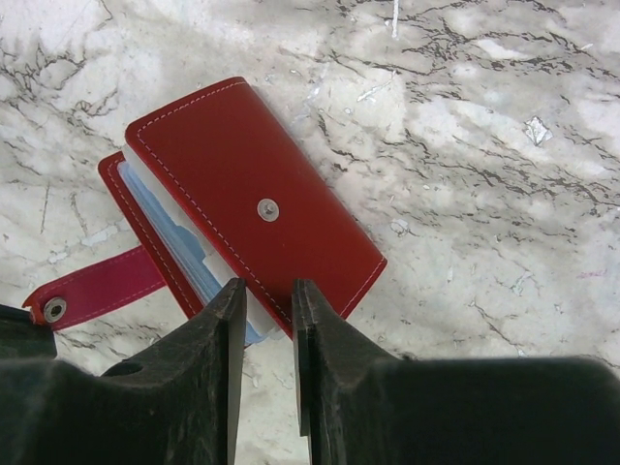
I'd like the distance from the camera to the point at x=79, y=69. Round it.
8 in.
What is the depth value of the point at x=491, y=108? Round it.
7 in.
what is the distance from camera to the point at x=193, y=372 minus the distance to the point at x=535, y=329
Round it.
-5 in.
